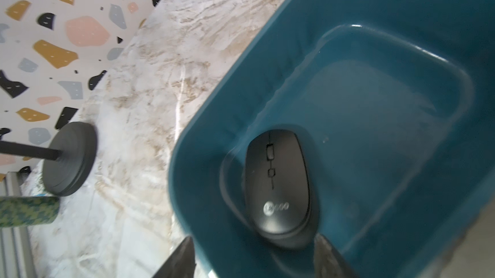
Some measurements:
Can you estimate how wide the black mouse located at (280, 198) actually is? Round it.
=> 6cm
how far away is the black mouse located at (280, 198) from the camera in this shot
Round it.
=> 15cm
